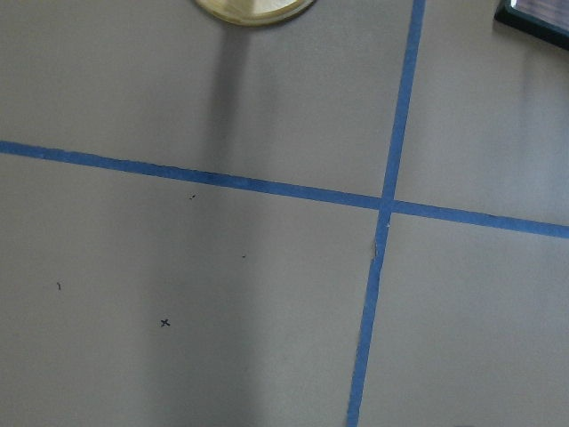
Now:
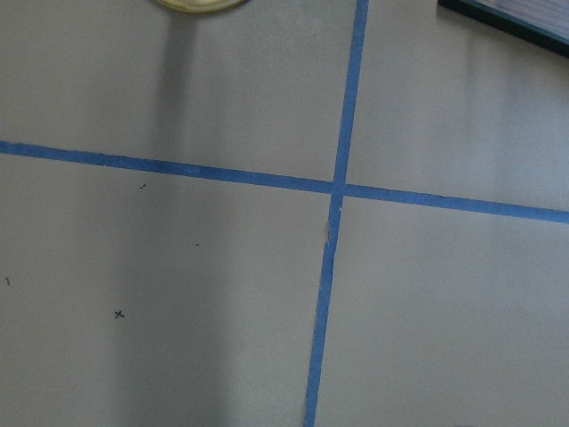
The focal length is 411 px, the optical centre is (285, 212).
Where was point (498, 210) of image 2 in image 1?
[550, 231]
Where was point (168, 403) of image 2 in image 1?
[210, 412]
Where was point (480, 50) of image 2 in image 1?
[537, 67]
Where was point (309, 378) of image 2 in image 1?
[351, 394]
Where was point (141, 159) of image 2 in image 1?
[191, 170]
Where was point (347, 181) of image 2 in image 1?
[395, 198]
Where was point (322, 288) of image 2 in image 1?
[367, 305]
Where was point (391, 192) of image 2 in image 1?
[440, 210]
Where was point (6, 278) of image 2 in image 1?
[58, 284]
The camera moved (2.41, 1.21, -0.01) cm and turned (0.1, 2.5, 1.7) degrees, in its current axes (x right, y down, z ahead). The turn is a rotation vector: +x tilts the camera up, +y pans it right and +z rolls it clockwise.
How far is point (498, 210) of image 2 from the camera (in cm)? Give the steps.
Same point in image 1: (550, 231)
Lens distortion: small
Without the rotation = (550, 231) rotated by (-0.1, -2.5, -1.7) degrees = (526, 224)
Parallax in x = 526 - 498 = 28 px
Pixels from centre = 526 - 285 = 241 px
Depth = (focal length · move right - pixels from centre · move ahead) / parallax = (411 · 2.41 - 241 · (-0.01)) / 28 = (990.51 - (-2.41)) / 28 = 992.92 / 28 = 35.5 cm
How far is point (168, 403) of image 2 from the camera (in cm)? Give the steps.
Same point in image 1: (210, 412)
Lens distortion: small
Without the rotation = (210, 412) rotated by (-0.1, -2.5, -1.7) degrees = (197, 417)
Parallax in x = 197 - 168 = 29 px
Pixels from centre = 197 - 285 = -88 px
Depth = (focal length · move right - pixels from centre · move ahead) / parallax = (411 · 2.41 - (-88) · (-0.01)) / 29 = (990.51 - 0.88) / 29 = 989.63 / 29 = 34.1 cm
